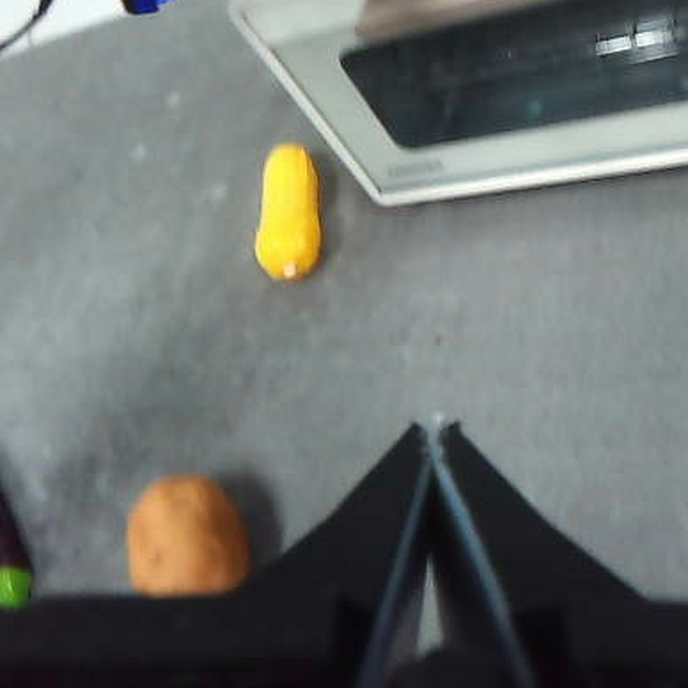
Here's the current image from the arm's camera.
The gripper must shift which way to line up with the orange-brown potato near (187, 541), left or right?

Confirmed: left.

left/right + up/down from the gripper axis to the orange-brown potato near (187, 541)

Shift 0.136 meters left and 0.213 meters down.

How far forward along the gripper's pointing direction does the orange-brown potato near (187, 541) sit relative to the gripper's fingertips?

0.249 meters ahead.

